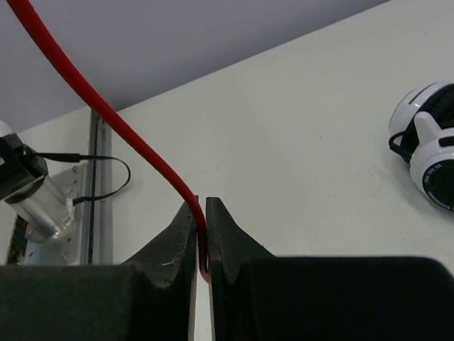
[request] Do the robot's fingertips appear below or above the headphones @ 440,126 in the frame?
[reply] below
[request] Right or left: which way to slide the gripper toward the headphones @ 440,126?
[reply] right
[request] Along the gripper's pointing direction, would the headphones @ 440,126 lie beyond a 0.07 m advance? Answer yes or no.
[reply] yes
